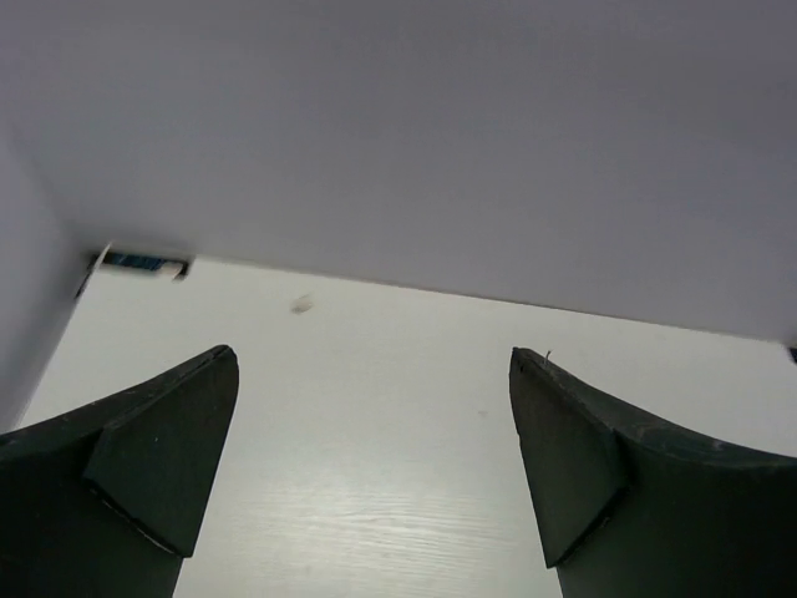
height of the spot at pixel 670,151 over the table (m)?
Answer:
0.277 meters
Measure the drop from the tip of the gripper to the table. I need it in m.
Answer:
0.414 meters
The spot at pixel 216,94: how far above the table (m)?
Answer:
0.249 meters
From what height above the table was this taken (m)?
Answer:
0.549 meters
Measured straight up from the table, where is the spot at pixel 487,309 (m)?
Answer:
0.000 meters
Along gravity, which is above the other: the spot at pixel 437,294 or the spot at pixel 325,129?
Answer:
the spot at pixel 325,129
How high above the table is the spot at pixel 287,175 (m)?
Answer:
0.164 meters
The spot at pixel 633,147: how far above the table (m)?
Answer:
0.272 meters
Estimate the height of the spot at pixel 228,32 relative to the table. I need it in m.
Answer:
0.311 meters
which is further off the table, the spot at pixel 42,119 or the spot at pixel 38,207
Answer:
the spot at pixel 42,119
